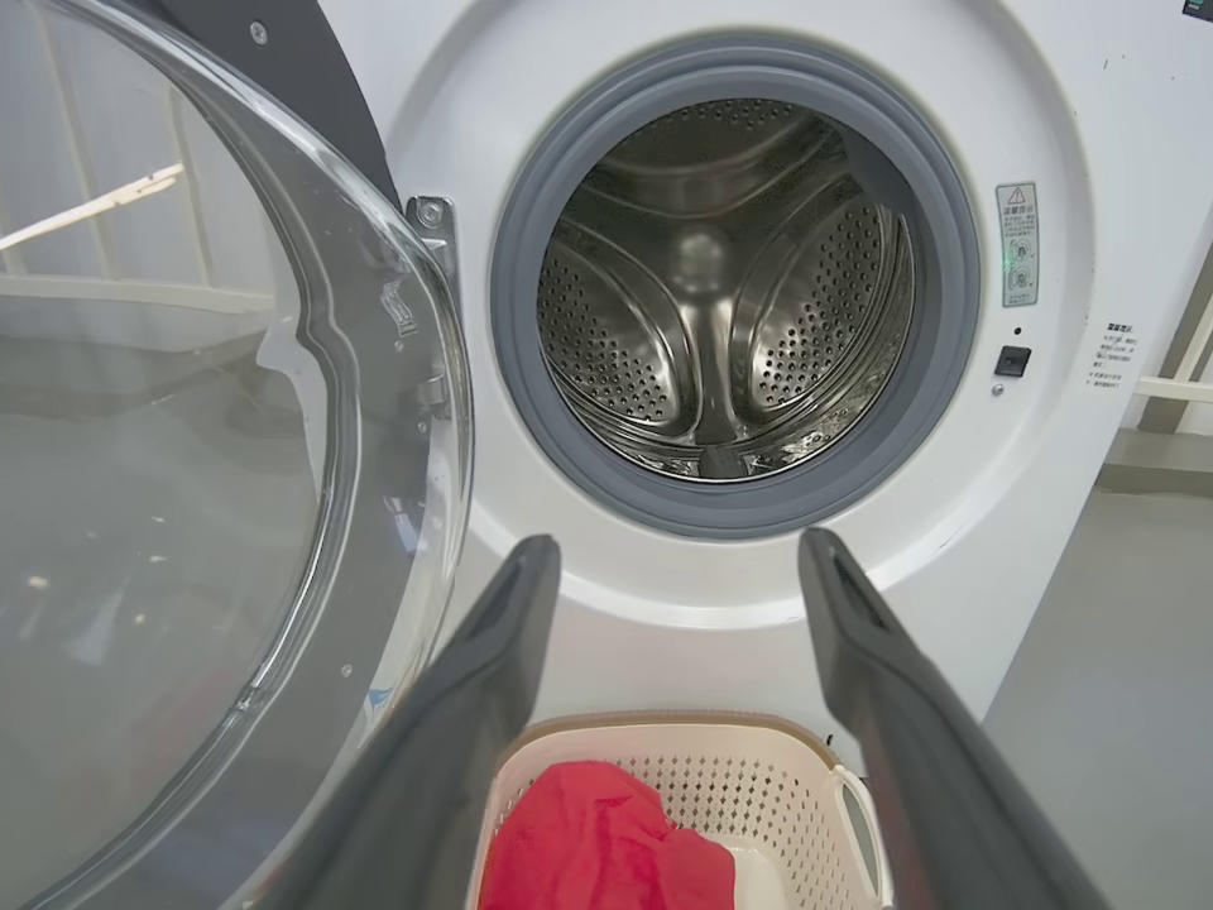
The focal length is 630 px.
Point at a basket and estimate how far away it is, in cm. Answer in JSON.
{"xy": [751, 781], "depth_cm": 53.3}
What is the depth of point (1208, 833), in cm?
60.3
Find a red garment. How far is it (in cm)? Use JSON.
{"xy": [588, 851], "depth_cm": 42.3}
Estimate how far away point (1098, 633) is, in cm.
85.3
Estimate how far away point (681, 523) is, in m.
0.490
